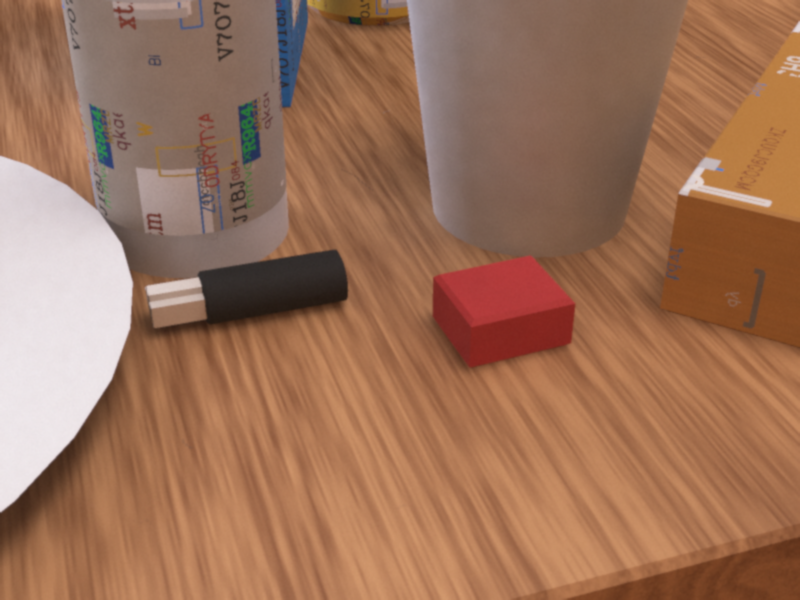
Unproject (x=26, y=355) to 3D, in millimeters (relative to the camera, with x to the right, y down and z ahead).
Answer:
(-95, 14, 288)

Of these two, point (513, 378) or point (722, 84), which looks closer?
point (513, 378)

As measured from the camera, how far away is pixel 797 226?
0.293 m

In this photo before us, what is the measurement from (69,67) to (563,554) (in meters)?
0.327

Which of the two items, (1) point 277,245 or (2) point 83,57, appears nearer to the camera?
(2) point 83,57

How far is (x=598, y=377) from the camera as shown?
30.0 cm

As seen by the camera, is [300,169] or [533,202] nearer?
[533,202]

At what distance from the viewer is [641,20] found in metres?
0.305

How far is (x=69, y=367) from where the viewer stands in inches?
11.04

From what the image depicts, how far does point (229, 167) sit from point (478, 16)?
0.271ft

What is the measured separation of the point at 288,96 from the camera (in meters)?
0.440

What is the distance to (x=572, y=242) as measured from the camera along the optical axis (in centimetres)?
34.9

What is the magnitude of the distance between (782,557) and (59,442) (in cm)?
16.6

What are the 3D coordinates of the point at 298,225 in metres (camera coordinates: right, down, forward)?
(-0.033, -0.024, 0.367)

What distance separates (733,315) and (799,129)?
0.065 m

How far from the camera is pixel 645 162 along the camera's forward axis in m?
0.405

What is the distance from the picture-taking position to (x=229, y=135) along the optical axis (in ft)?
1.050
